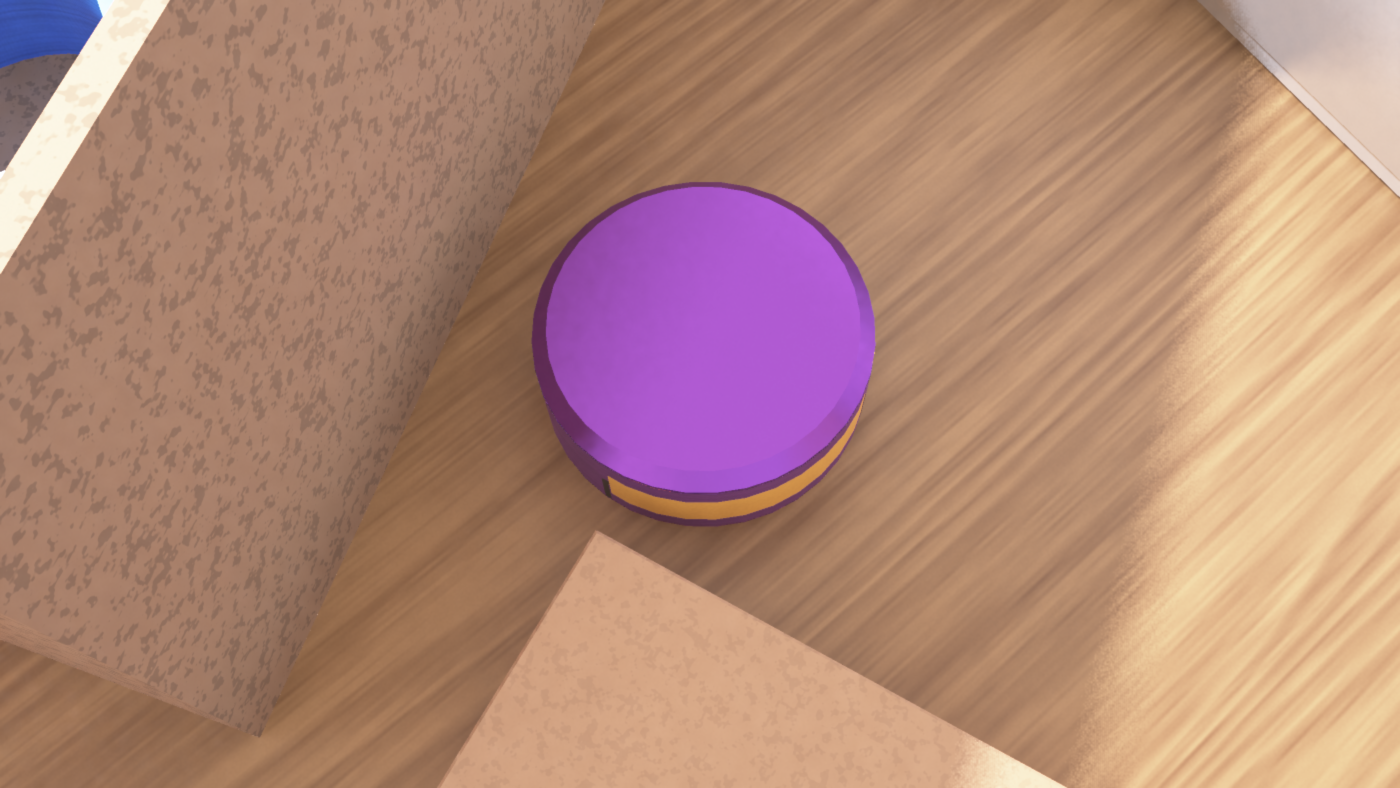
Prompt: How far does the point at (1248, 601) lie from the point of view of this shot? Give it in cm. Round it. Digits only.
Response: 34

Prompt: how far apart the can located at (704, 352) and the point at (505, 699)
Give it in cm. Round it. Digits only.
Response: 9

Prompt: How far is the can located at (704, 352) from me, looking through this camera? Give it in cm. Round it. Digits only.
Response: 33

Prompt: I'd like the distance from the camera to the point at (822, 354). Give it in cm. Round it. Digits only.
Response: 33

